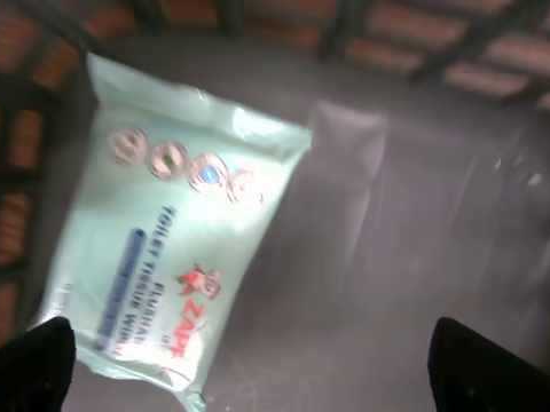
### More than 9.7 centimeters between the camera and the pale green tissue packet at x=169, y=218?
Yep.

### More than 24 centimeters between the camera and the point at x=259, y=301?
Nope.

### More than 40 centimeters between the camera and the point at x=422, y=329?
Nope.

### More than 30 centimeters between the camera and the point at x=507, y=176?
Nope.

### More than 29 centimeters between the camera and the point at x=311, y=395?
Nope.

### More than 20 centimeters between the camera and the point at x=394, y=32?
Nope.

